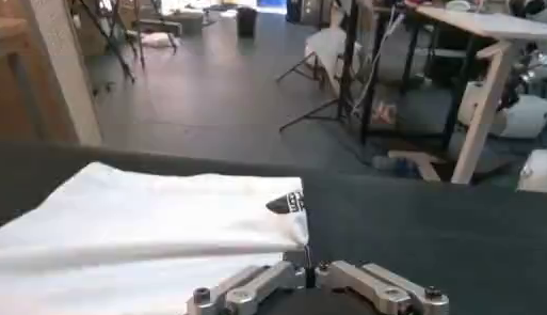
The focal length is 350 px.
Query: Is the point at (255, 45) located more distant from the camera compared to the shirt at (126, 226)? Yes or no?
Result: Yes.
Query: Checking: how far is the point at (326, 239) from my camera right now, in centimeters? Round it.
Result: Depth: 23 cm.
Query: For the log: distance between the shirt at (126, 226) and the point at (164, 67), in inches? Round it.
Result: The distance is about 133 in.
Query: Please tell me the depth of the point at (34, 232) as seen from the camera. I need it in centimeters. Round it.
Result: Roughly 23 cm.
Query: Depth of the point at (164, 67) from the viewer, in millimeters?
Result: Somewhere near 3364 mm.
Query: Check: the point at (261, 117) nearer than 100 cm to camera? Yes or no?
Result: No.
